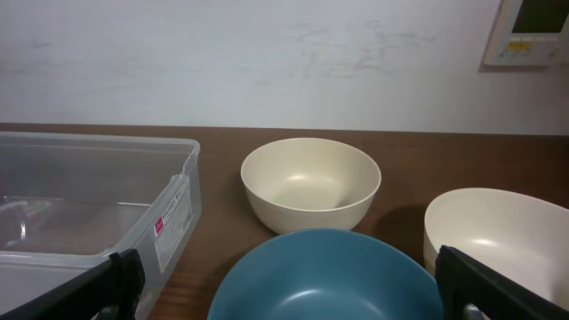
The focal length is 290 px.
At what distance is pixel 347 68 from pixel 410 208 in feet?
1.01

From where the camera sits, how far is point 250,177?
0.37 meters

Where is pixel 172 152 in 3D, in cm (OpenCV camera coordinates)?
(-13.1, -0.8, 34.6)

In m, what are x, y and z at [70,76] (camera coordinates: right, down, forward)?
(-0.451, -0.175, 0.610)

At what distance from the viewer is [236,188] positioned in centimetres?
43.7

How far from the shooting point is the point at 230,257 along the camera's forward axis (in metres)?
0.32

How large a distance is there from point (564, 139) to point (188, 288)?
763 mm

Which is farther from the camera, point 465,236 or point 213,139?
point 213,139

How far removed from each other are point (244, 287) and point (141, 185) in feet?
0.75

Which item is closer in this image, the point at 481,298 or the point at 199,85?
the point at 481,298

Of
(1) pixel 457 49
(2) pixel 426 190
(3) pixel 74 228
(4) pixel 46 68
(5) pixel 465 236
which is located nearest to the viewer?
(5) pixel 465 236

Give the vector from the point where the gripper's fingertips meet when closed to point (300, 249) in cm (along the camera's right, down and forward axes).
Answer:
(1.7, 4.6, 16.3)

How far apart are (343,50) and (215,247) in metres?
0.43

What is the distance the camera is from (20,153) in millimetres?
375

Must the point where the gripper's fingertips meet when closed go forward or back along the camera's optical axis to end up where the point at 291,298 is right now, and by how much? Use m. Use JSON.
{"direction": "forward", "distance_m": 0.160}

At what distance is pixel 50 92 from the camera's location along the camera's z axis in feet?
2.07

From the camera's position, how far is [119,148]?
35.6 cm

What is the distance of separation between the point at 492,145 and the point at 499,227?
0.33 m

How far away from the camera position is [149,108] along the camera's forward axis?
0.63m

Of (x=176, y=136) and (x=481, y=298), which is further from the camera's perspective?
(x=176, y=136)

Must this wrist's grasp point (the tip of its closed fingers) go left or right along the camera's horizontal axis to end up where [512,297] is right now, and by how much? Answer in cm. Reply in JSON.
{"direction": "right", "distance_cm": 5.2}

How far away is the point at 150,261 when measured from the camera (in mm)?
254

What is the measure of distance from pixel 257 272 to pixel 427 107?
1.717ft

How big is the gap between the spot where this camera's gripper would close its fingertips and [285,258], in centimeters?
16.7

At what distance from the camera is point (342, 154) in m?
0.41

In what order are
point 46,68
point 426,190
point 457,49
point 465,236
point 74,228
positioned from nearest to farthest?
1. point 465,236
2. point 74,228
3. point 426,190
4. point 457,49
5. point 46,68

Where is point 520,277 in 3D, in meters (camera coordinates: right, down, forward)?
(0.241, 0.120, 0.289)
